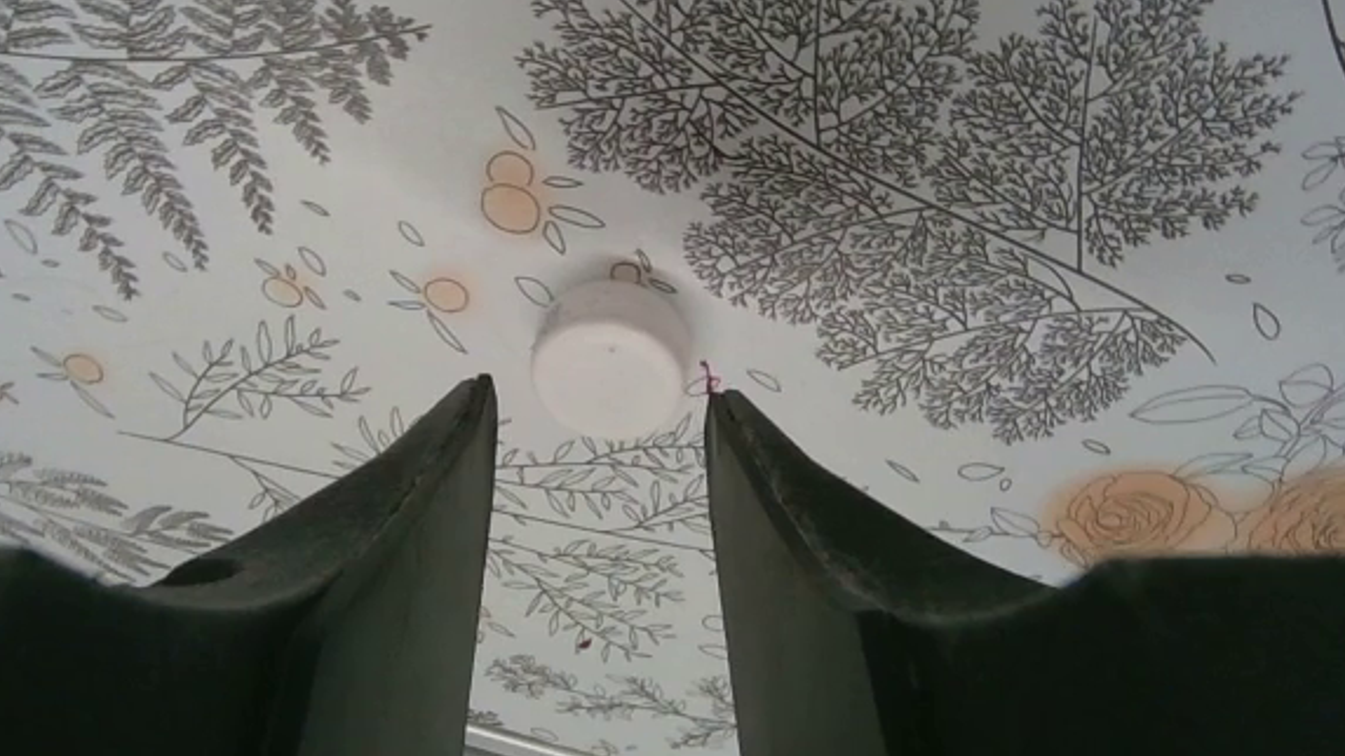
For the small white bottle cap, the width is 2.8 cm.
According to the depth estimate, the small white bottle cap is 16.9 cm from the camera.
